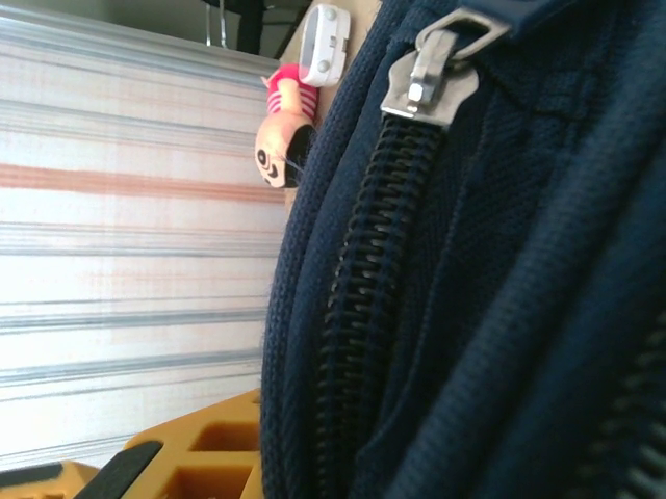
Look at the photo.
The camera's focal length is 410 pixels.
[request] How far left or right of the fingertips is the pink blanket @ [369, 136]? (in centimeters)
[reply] not visible
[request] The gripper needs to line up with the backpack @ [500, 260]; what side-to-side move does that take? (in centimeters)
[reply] right 3.1 cm
